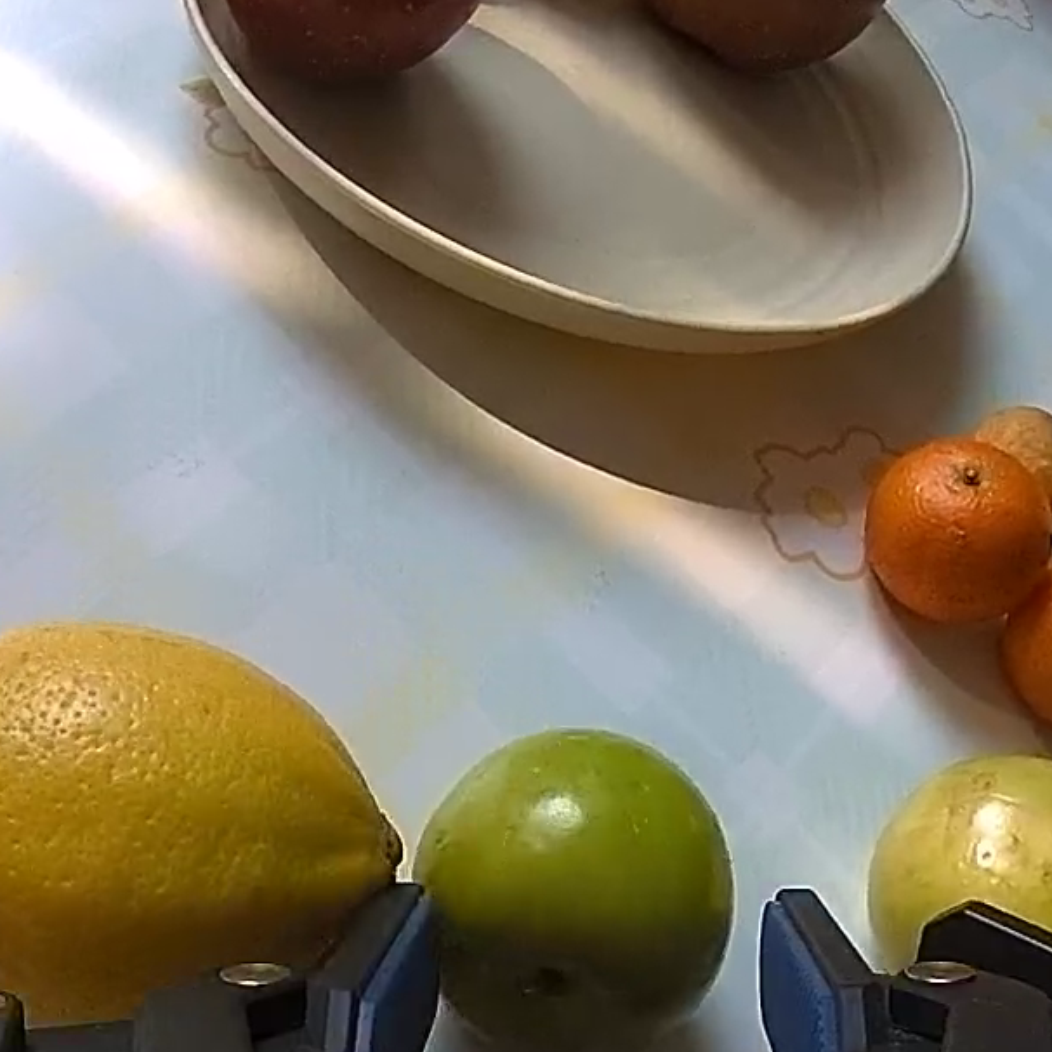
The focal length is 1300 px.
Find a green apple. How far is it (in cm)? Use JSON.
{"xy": [575, 882], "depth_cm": 14.2}
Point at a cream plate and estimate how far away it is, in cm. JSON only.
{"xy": [702, 250], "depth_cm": 27.9}
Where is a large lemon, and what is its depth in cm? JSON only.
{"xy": [124, 815], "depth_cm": 13.2}
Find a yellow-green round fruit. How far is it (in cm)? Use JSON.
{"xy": [995, 851], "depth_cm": 19.4}
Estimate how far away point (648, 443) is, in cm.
25.2
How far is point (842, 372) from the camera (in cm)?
28.3
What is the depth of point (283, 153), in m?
0.221
